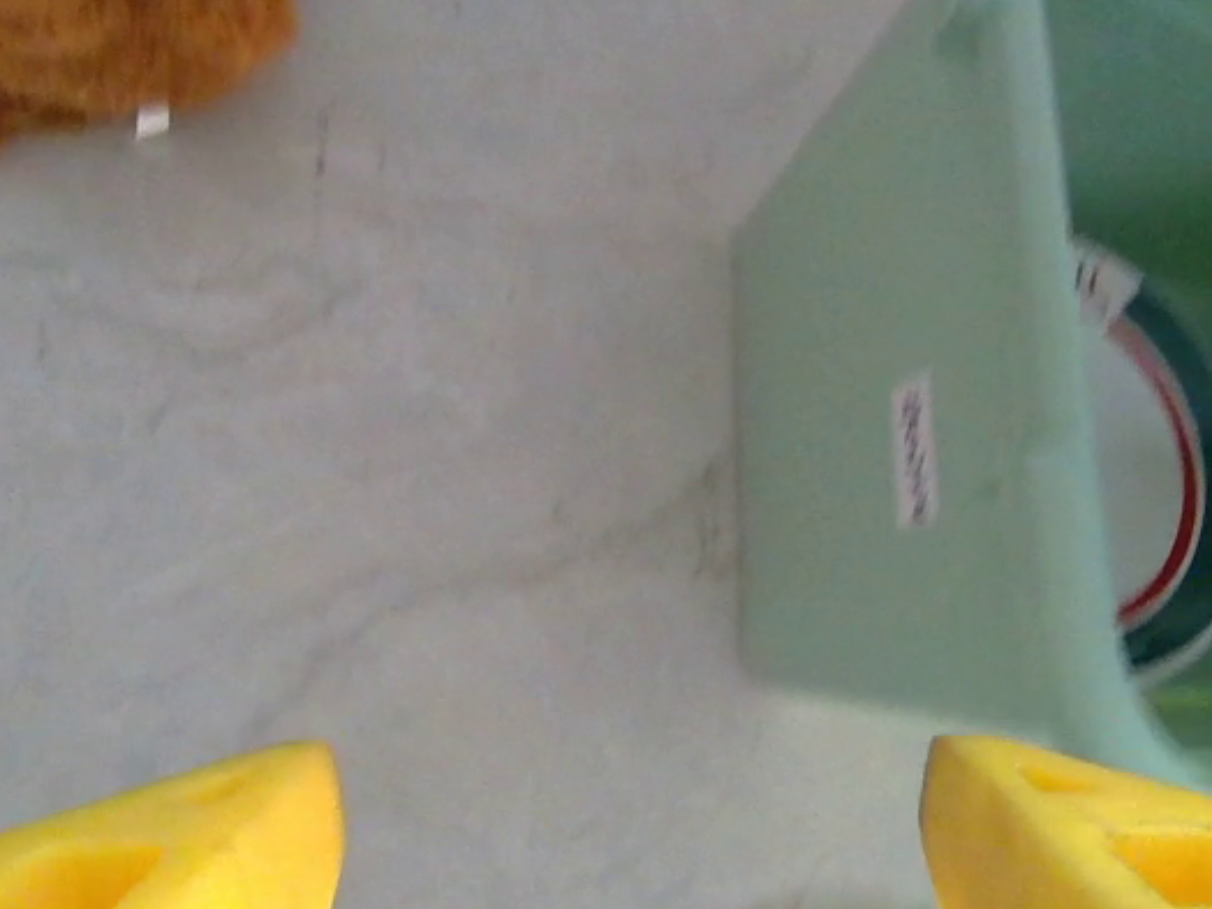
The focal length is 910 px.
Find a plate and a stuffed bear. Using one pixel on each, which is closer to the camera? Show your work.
Plate: at (1178, 463), depth ≈ 36.9 cm
Stuffed bear: at (89, 1), depth ≈ 24.6 cm
Comparison: 24.6 < 36.9
Closer: stuffed bear
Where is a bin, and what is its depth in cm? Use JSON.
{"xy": [1122, 68], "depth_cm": 30.7}
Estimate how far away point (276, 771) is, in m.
0.08
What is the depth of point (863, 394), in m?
0.26
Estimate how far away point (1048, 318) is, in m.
0.18
